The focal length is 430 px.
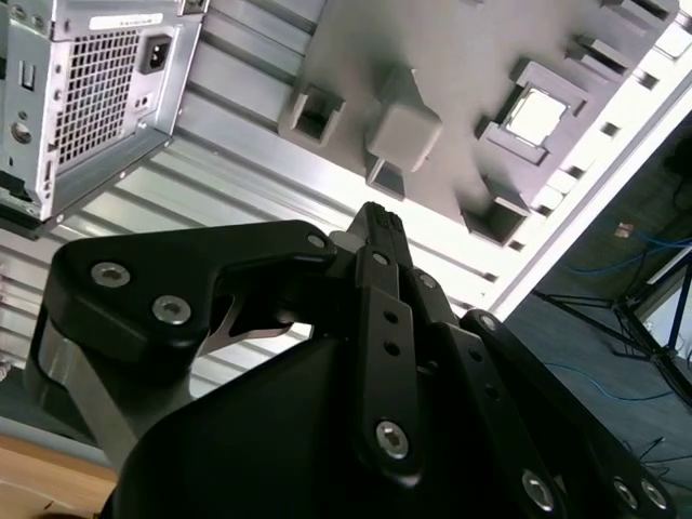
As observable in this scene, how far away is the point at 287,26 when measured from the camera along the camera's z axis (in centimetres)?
31.0

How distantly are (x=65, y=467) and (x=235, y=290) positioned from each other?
100.4cm

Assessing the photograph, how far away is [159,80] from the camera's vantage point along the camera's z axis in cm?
31.4

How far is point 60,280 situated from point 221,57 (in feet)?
0.986

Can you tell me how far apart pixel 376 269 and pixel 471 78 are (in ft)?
0.841

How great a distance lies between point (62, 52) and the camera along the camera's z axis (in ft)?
0.562

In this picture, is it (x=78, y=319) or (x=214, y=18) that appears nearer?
(x=78, y=319)

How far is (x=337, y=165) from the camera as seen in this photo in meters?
0.363

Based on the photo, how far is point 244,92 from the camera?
33.6 cm

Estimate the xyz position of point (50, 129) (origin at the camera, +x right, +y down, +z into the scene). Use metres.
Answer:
(-0.130, -0.056, 0.186)

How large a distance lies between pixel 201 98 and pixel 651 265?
1.454 metres

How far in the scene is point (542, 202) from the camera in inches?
14.51

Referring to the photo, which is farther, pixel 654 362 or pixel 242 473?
pixel 654 362

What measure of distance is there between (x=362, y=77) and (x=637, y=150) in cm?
22.8

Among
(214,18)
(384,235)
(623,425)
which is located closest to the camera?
(384,235)

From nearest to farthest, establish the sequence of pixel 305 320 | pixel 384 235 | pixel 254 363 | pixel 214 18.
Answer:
pixel 305 320 < pixel 384 235 < pixel 214 18 < pixel 254 363

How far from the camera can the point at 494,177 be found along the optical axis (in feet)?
1.158

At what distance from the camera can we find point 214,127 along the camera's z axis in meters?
0.352

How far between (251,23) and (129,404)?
1.026ft

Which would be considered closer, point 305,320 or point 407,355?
point 407,355

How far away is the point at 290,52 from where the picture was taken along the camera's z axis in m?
0.319

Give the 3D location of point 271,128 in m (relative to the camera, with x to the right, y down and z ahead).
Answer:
(-0.060, -0.106, 0.350)

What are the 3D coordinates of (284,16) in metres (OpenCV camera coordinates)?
(-0.044, -0.174, 0.307)
